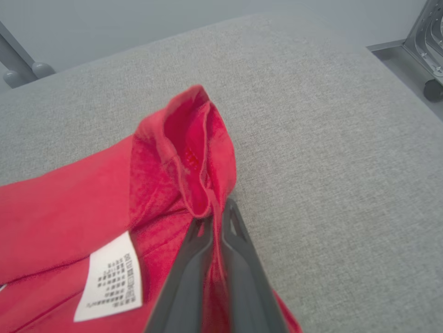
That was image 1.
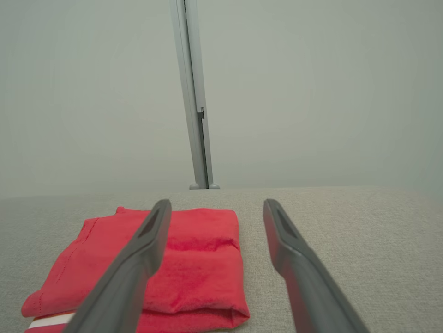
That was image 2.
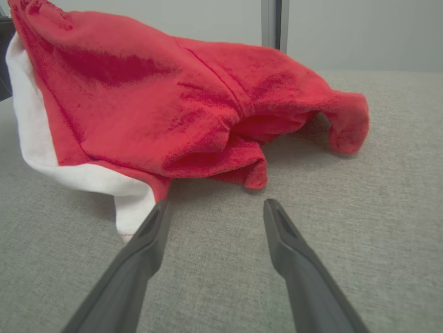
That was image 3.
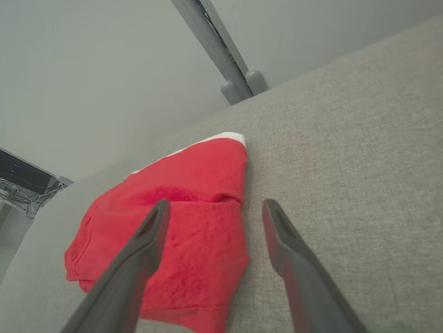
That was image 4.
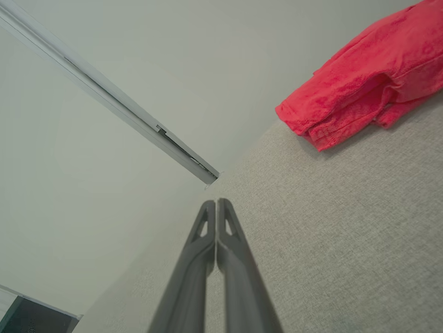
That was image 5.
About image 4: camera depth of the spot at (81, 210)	15.0in
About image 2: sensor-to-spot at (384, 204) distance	14.8in
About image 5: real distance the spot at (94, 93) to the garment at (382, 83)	27.6in
